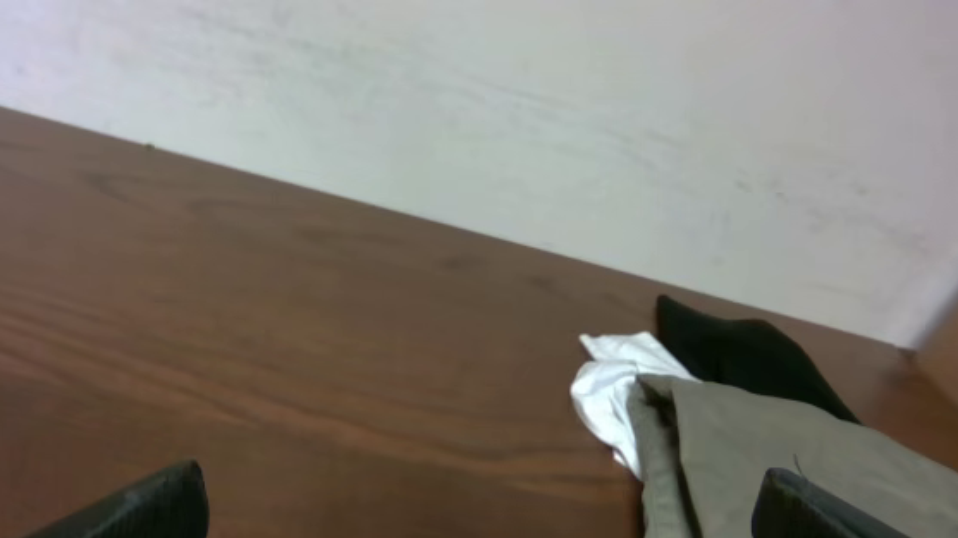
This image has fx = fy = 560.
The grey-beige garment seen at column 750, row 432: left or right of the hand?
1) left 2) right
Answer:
2
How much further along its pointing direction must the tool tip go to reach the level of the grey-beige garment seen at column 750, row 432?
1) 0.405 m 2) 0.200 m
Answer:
2
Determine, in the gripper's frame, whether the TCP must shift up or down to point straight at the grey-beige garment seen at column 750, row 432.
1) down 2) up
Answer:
1
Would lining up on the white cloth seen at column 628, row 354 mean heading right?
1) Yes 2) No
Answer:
1
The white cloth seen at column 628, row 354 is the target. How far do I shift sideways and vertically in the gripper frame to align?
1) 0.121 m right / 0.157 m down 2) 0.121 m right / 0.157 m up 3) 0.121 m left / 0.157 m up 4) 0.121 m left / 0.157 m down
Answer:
1
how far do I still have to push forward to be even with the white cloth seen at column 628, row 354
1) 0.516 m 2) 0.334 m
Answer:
2
